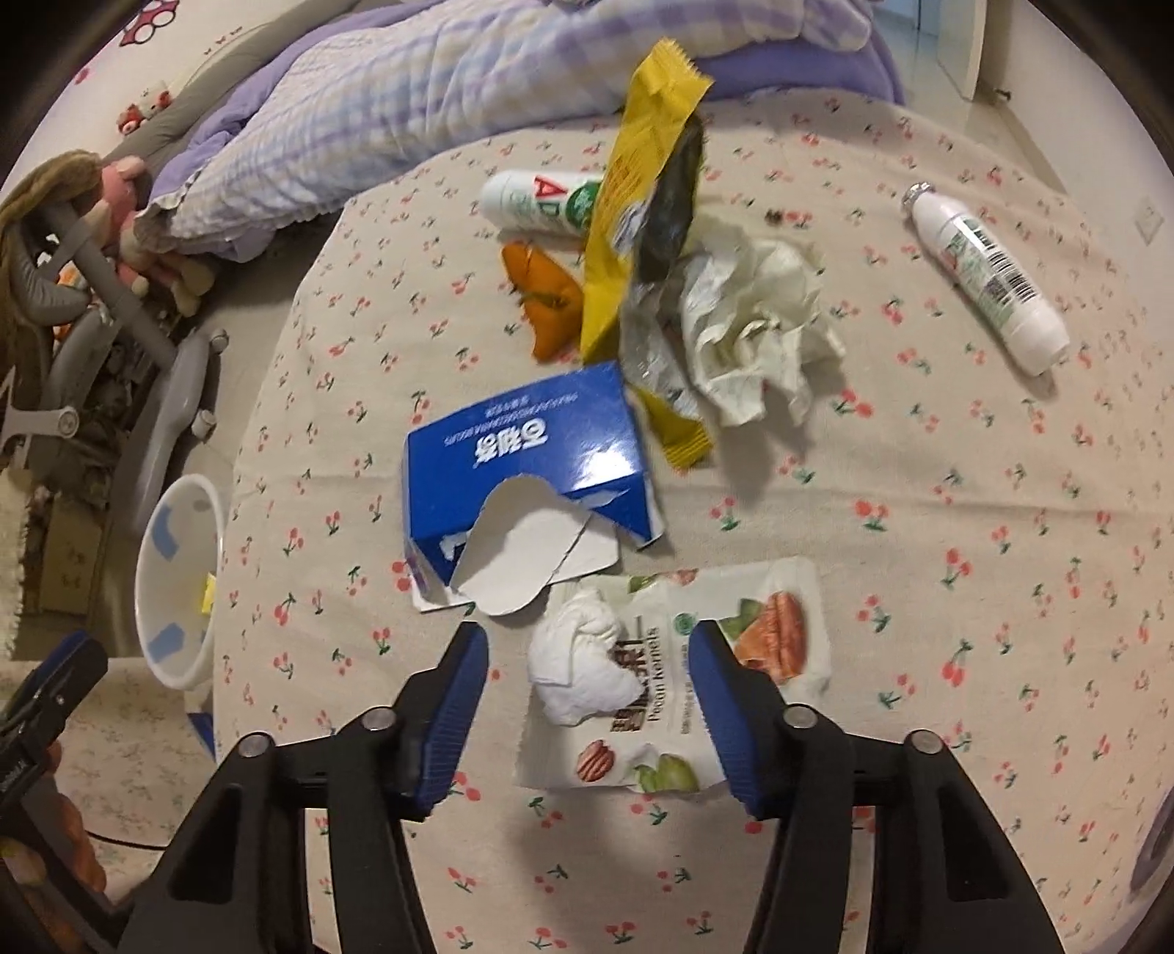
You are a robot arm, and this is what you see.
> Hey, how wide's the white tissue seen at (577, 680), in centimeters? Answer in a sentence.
The white tissue seen at (577, 680) measures 2.8 cm across.
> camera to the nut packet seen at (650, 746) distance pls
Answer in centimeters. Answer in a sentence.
The range from the camera to the nut packet seen at (650, 746) is 12.0 cm.
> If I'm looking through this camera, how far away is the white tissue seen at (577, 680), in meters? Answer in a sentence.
The camera sees the white tissue seen at (577, 680) at a depth of 0.127 m.
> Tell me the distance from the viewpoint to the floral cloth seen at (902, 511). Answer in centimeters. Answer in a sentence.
Relative to the camera, the floral cloth seen at (902, 511) sits at a depth of 13.9 cm.
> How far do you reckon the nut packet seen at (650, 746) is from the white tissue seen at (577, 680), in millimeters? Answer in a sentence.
The segment joining the nut packet seen at (650, 746) and the white tissue seen at (577, 680) has a length of 30 mm.
